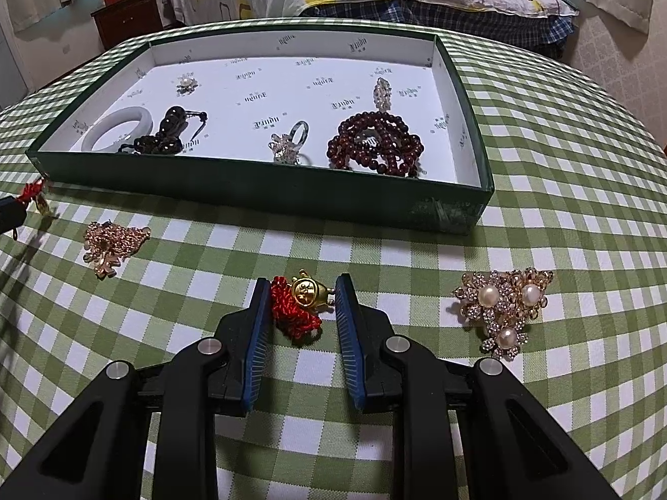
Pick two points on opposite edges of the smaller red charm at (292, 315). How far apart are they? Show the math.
Actual span: about 2.4 cm
Edge pixels: (270, 289), (308, 334)
Span in the image = sqrt((308 - 270)^2 + (334 - 289)^2) = 59 px
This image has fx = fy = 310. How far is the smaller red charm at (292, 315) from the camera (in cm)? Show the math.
Depth = focal length * actual span / span in the image = 310 * 2.4 / 59 = 12.6 cm
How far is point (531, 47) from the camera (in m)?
0.855
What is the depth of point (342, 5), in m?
0.496
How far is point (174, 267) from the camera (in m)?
0.145
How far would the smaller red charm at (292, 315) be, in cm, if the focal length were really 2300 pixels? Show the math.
Depth = focal length * actual span / span in the image = 2300 * 2.4 / 59 = 93.6 cm
